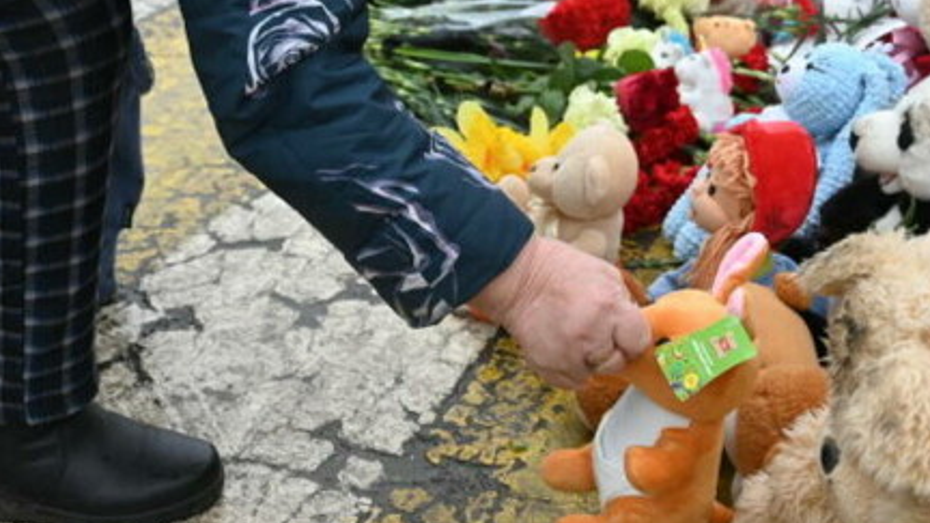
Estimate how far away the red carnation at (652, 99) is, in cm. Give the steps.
Edge pixels: (615, 102), (677, 80)
True size ≈ 11.7 cm
Size in pixels = √((677 − 615)² + (102 − 80)²) = 66 px
Focal length ≈ 1430 px
Depth = focal length × true size ÷ size in pixels = 1430 × 11.7 ÷ 66 = 253.5 cm
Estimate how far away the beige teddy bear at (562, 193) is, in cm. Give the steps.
Edge pixels: (605, 122), (606, 262)
True size ≈ 22.2 cm
Size in pixels = √((606 − 605)² + (262 − 122)²) = 140 px
Depth = focal length × true size ÷ size in pixels = 1430 × 22.2 ÷ 140 = 226.8 cm
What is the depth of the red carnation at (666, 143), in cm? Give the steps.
Edge pixels: (631, 138), (700, 138)
True size ≈ 12.5 cm
Size in pixels = 700 − 631 = 69 px
Depth = focal length × true size ÷ size in pixels = 1430 × 12.5 ÷ 69 = 259.1 cm
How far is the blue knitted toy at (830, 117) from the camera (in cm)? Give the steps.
Edge pixels: (902, 64), (796, 238)
True size ≈ 33.1 cm
Size in pixels = √((902 − 796)² + (238 − 64)²) = 204 px
Depth = focal length × true size ÷ size in pixels = 1430 × 33.1 ÷ 204 = 232.0 cm
